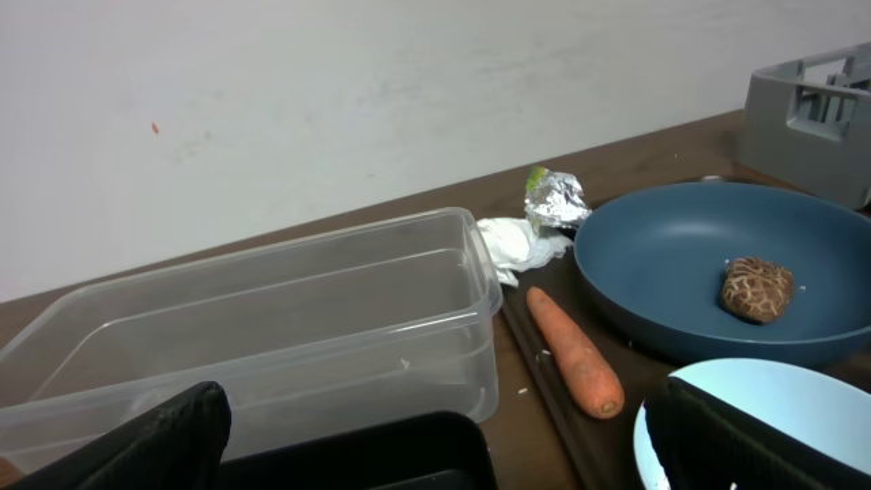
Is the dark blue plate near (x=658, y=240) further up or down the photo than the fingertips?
up
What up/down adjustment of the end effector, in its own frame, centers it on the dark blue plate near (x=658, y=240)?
down 9.6 cm
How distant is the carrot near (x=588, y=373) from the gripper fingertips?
about 19.5 cm
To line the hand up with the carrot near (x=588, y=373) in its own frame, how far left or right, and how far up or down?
right 9.0 cm / down 11.2 cm
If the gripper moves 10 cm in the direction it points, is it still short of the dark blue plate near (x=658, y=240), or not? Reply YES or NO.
YES
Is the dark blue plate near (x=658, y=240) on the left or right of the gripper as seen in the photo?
right
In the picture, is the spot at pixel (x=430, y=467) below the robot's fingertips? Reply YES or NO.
YES
